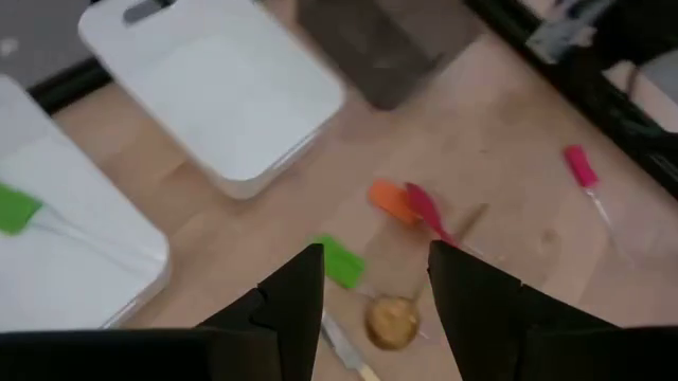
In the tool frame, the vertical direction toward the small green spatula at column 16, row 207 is down.
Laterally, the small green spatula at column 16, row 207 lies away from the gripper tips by 280mm left.
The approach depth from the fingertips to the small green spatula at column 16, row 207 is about 163mm.
